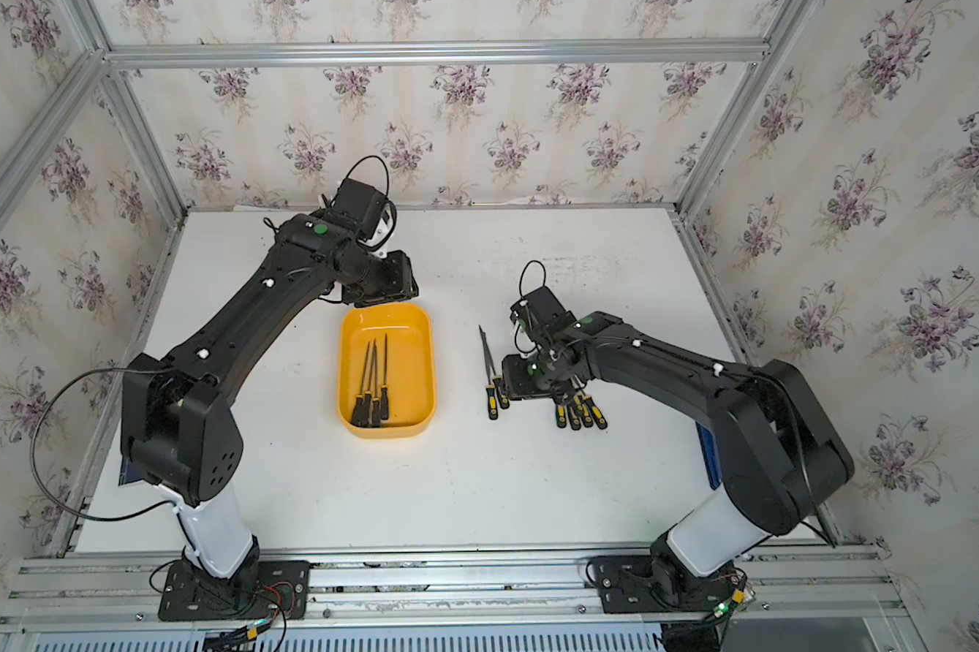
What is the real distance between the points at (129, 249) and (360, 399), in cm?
57.9
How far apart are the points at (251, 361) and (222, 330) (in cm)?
4.3
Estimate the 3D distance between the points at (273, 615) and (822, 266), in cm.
99.8
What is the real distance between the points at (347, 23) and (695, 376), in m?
0.79
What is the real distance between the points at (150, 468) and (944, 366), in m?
0.95
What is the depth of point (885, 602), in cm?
75.0
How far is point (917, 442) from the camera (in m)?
0.73
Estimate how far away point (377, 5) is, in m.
0.93
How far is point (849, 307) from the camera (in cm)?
84.1
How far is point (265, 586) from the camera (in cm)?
74.5
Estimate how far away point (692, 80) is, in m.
1.04
